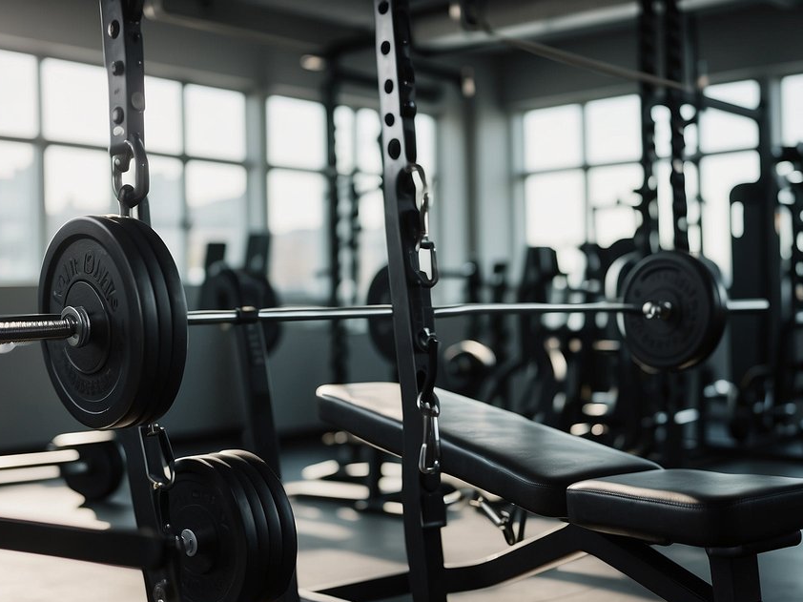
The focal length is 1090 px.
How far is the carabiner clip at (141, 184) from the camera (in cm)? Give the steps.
Edge pixels: (121, 142), (129, 215)
Actual size ~ 14.6 cm
Apparent size = sqrt((129 - 121)**2 + (215 - 142)**2) = 73 px
Depth = focal length * actual size / apparent size = 1090 * 14.6 / 73 = 218.0 cm
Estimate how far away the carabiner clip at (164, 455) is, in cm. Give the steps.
Edge pixels: (154, 422), (164, 490)
Actual size ~ 13.6 cm
Apparent size = sqrt((164 - 154)**2 + (490 - 422)**2) = 69 px
Depth = focal length * actual size / apparent size = 1090 * 13.6 / 69 = 214.8 cm
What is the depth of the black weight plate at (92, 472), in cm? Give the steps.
Edge pixels: (59, 472), (125, 472)
Actual size ~ 29.6 cm
Apparent size = 125 - 59 = 66 px
Depth = focal length * actual size / apparent size = 1090 * 29.6 / 66 = 488.8 cm
